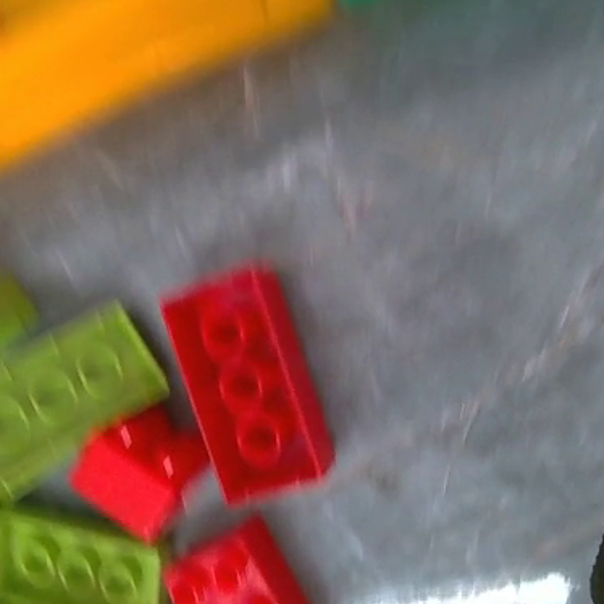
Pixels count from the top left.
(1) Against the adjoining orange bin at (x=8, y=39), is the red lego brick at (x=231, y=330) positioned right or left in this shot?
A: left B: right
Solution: B
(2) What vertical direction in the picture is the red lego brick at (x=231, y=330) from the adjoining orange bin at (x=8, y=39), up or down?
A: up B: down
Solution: B
